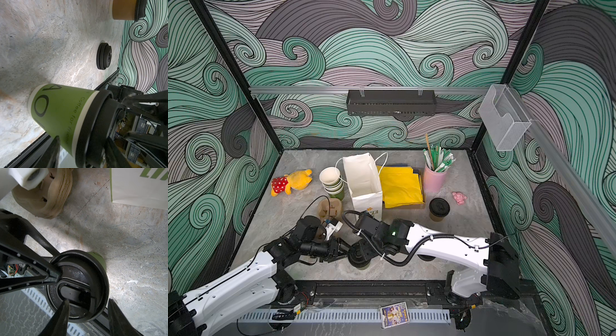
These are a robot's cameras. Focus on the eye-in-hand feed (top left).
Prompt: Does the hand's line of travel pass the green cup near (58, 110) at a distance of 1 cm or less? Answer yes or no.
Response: No

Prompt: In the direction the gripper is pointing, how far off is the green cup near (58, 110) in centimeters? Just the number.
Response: 2

